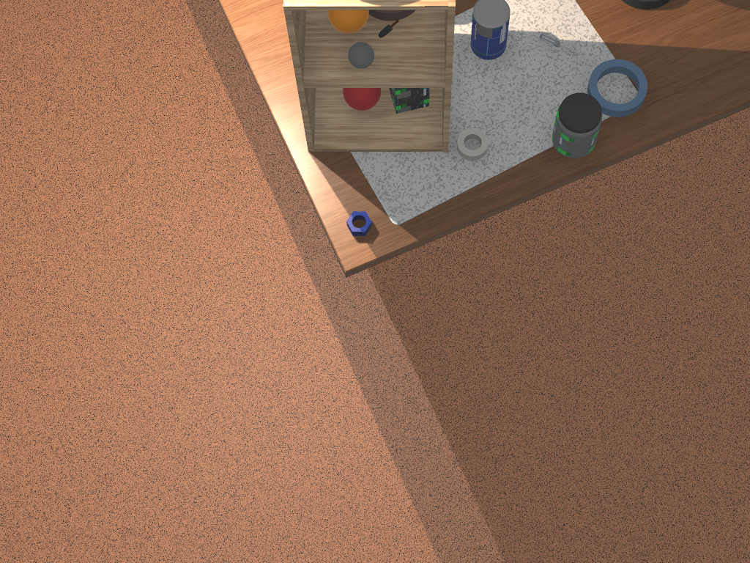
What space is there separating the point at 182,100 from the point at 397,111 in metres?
1.19

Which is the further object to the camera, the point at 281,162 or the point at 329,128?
the point at 281,162

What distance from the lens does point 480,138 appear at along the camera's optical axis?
2471 millimetres

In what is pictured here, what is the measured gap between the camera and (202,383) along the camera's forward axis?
3.28 metres

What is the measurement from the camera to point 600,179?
343.1 cm

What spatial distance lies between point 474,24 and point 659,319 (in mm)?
1130

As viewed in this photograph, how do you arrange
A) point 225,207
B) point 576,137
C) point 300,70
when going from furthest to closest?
point 225,207 > point 576,137 > point 300,70

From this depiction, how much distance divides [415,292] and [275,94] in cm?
93.6

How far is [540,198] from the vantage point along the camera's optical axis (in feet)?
11.22

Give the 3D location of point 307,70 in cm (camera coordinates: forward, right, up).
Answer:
(225.9, -11.1, 34.5)

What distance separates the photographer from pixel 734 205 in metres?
3.40

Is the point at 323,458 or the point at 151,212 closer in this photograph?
the point at 323,458

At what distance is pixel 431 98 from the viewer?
2.50 m

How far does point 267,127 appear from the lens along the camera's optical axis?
11.505 ft

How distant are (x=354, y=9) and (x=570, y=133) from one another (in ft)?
1.74

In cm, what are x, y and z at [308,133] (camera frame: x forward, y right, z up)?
(241.9, -11.6, 25.9)

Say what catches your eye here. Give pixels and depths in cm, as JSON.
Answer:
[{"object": "screwdriver", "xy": [554, 42], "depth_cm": 253.6}, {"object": "ball", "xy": [361, 55], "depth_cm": 222.0}]

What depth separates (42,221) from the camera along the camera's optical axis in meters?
3.44
